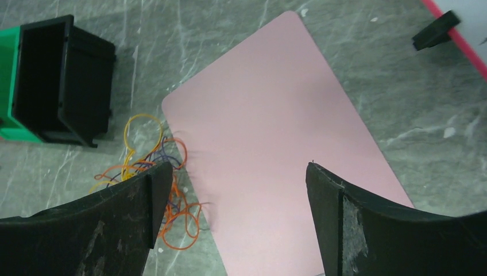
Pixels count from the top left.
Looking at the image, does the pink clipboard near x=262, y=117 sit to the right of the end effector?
yes
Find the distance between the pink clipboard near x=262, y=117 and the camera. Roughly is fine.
It's about 298 mm away.
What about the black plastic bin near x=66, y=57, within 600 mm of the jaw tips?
yes
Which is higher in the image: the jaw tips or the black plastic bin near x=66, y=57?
In the image, the black plastic bin near x=66, y=57 appears higher than the jaw tips.
